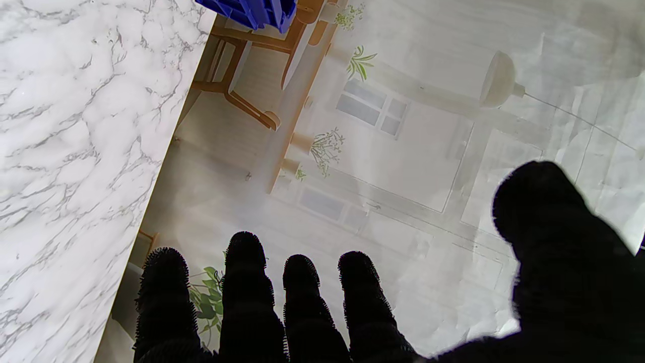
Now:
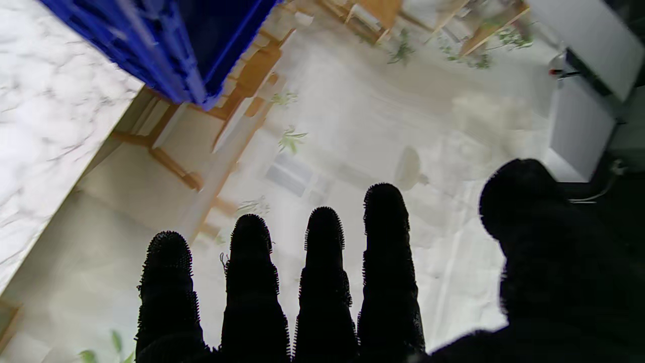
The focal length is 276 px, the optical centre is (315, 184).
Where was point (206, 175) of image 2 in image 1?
[280, 112]
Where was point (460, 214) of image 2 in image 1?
[566, 127]
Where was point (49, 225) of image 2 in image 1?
[161, 170]
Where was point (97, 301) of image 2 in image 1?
[209, 230]
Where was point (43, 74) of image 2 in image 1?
[136, 23]
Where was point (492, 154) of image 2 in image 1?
[615, 47]
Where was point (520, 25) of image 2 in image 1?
out of view
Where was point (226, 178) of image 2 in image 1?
[298, 113]
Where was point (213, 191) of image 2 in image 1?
[288, 128]
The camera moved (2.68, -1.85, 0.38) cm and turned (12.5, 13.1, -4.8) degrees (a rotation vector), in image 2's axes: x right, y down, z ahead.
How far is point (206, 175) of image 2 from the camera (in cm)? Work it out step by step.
Same point in image 1: (280, 112)
Lens distortion: small
Corrected for the turn = (280, 112) rotated by (-12.5, -13.1, 4.8) degrees = (219, 166)
Shift in x = 219 − 206 = 13 px
Pixels from centre = 219 − 315 = -96 px
Depth = (focal length × move right − pixels from centre × move ahead) / shift = (276 × 2.68 − (-96) × 0.38) / 13 = (739.68 − (-36.48)) / 13 = 776.16 / 13 = 59.7 cm
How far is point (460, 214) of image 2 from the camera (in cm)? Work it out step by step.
Same point in image 1: (566, 127)
Lens distortion: small
Corrected for the turn = (566, 127) rotated by (-12.5, -13.1, 4.8) degrees = (468, 207)
Shift in x = 468 − 460 = 8 px, too small to triangulate
Depth by eye ≈ 72.3 cm
